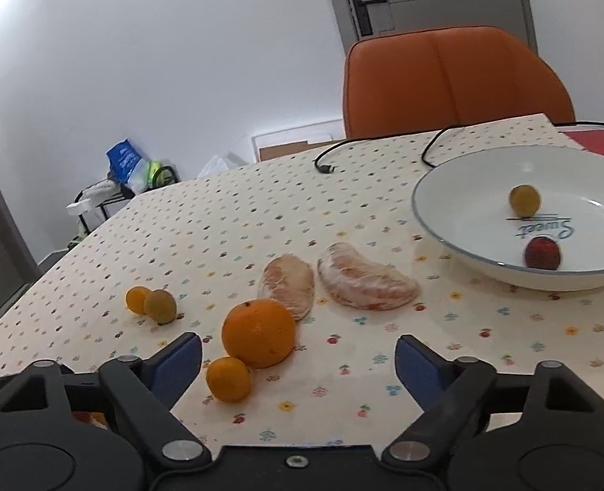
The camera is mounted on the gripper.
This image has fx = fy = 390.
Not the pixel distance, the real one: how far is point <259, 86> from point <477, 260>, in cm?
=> Close to 173.8 centimeters.
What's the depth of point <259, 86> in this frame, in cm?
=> It's about 172.9 centimeters away.
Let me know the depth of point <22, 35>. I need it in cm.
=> 168.7 centimeters from the camera.
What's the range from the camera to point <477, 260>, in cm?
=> The camera is 19.9 centimeters from point <477, 260>.
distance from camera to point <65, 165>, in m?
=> Close to 2.120 meters.
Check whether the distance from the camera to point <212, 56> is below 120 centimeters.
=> no
